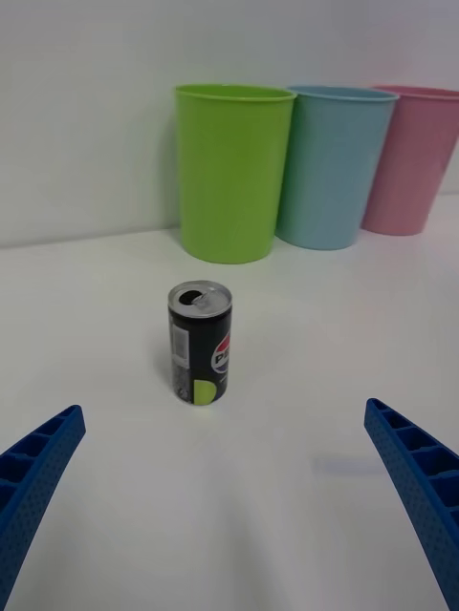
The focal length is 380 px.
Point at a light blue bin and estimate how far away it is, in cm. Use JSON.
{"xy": [334, 154], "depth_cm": 52.4}
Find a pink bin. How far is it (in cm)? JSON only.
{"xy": [423, 135], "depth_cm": 57.4}
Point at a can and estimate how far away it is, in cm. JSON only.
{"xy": [200, 321], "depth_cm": 29.2}
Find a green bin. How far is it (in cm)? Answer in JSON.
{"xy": [231, 156], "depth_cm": 47.2}
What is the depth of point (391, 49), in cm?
63.5
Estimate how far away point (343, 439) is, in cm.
32.3
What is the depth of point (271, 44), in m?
0.56
